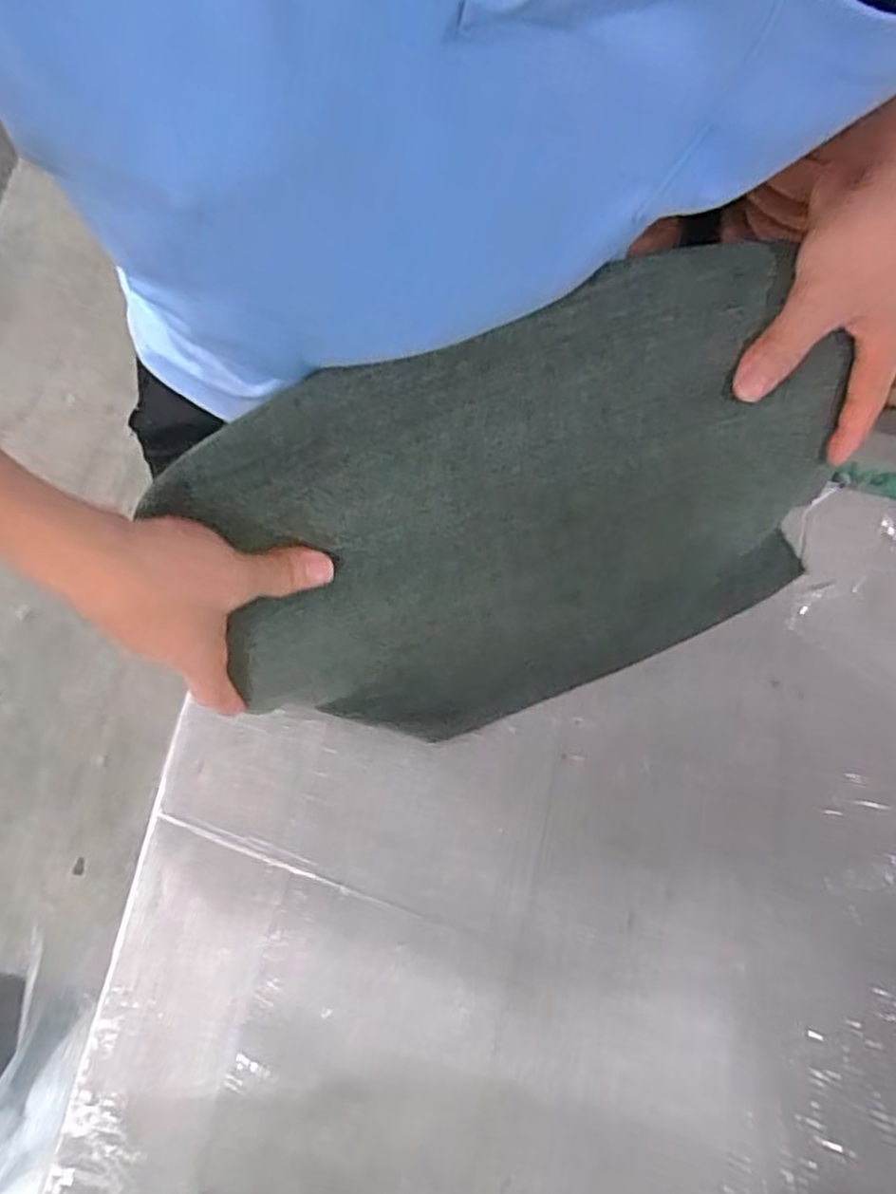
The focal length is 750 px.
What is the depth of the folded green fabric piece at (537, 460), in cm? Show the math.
Opposite edges: (230, 618), (849, 365)
Physical span: about 41.2 cm
Apparent span = sqrt((849 - 230)^2 + (618 - 365)^2) = 669 px
Depth = focal length * physical span / apparent span = 750 * 41.2 / 669 = 46.2 cm
